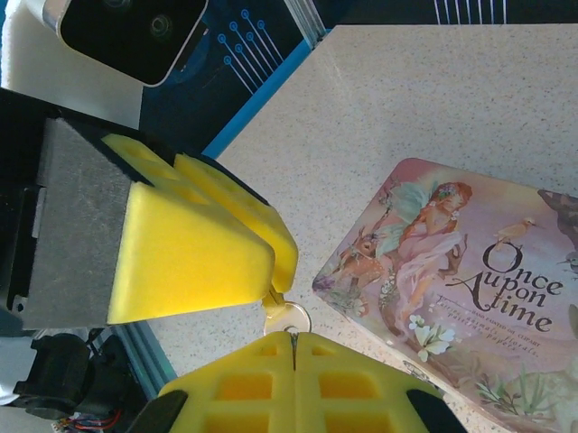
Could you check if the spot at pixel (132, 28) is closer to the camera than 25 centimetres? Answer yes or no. yes
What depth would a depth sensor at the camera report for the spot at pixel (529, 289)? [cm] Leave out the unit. 25.7
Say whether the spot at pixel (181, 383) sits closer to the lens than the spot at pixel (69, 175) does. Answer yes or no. yes
